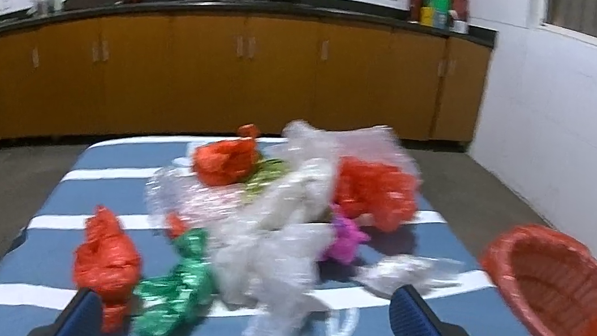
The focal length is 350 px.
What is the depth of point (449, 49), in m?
1.638
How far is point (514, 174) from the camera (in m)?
1.565
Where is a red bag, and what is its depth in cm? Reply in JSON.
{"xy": [107, 260], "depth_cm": 27.6}
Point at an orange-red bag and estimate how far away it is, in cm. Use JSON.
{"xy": [220, 164], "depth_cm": 39.8}
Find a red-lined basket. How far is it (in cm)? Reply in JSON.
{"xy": [531, 271], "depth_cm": 40.8}
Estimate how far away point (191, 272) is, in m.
0.285
